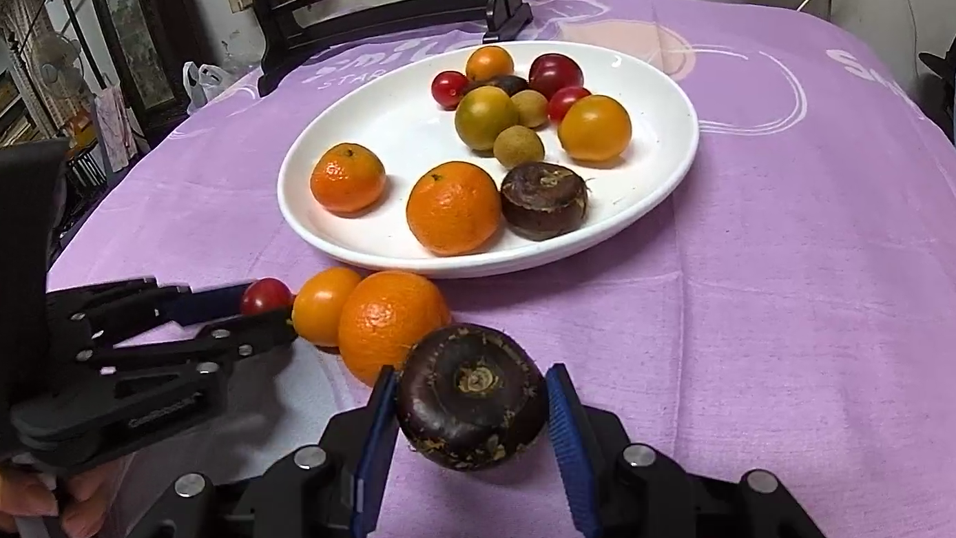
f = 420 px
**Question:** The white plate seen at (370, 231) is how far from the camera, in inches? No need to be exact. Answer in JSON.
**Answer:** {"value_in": 9}

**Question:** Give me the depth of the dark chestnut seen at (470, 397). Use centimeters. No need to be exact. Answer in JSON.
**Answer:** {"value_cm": 11}

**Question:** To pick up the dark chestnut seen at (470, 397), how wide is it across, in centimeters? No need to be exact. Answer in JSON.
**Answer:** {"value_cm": 4}

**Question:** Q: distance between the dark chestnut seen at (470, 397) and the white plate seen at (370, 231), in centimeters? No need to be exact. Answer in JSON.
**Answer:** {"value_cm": 14}

